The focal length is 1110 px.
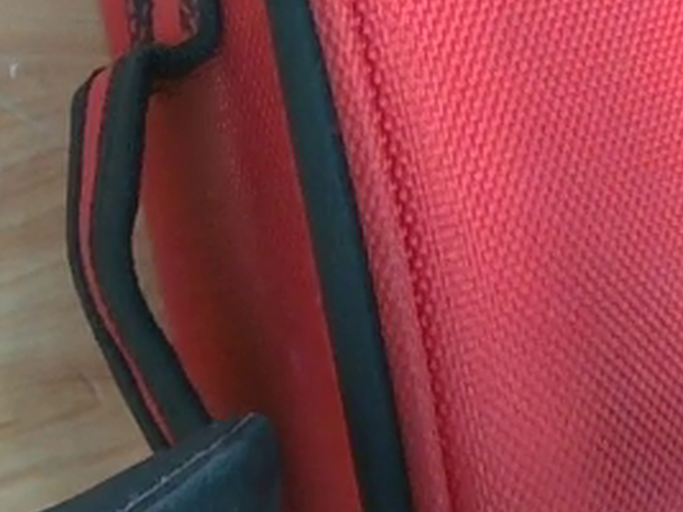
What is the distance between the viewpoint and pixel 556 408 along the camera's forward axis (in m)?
0.14

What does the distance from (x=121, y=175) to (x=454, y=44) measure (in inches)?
2.12

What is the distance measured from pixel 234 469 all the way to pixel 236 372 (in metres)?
0.03

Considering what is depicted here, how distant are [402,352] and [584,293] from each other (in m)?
0.03

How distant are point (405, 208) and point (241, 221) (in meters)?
0.03

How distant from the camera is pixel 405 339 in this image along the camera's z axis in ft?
0.43

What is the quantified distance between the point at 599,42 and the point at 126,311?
0.251 feet

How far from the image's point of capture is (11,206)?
0.22 metres

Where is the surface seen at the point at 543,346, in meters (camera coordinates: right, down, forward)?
(0.026, 0.012, 0.140)

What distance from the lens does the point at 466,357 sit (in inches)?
5.30

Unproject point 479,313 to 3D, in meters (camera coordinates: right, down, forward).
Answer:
(0.017, 0.007, 0.136)

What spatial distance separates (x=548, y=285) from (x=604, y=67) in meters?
0.03

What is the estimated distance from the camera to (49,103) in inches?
8.71

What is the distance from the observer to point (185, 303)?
176 mm

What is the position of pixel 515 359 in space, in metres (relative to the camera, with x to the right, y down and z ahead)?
(0.022, 0.013, 0.138)

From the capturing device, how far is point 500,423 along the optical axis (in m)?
0.14

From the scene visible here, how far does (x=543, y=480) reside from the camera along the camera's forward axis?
14.0 cm

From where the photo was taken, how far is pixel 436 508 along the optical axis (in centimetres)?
13.4
